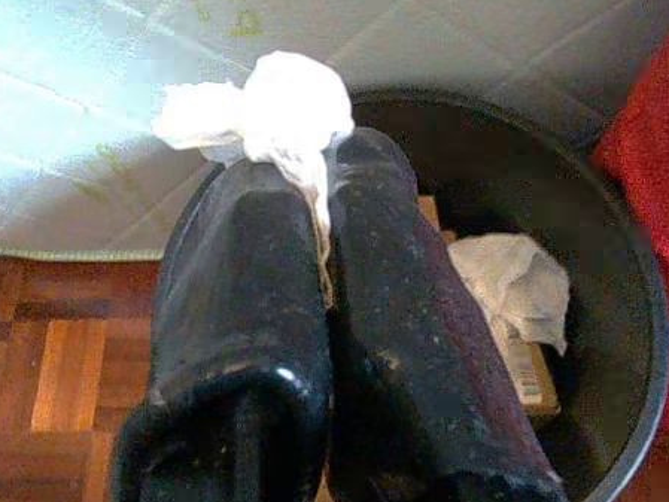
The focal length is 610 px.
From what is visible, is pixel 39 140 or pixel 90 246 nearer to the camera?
pixel 39 140

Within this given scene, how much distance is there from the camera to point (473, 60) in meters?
0.39

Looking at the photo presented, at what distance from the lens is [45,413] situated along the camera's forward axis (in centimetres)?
70.2

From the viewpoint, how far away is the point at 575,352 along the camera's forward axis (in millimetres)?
433

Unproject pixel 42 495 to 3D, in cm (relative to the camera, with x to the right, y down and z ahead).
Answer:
(-33.0, 27.6, 66.1)

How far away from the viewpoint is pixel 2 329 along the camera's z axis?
75.4 cm

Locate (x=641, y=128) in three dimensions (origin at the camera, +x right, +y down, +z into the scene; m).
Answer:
(0.165, -0.066, 0.336)

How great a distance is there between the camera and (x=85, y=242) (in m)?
0.64

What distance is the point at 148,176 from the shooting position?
1.682 feet

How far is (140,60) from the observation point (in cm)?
37.8

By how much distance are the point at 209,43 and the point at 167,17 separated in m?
0.03

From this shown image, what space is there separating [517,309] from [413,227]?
1.362ft

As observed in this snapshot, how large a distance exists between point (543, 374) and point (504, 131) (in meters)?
0.18

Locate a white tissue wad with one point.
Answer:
(262, 118)

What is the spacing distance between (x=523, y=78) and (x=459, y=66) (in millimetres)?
46

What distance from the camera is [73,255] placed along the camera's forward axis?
681 millimetres

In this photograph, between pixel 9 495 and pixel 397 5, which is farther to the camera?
pixel 9 495

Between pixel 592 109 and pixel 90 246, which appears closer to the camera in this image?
pixel 592 109
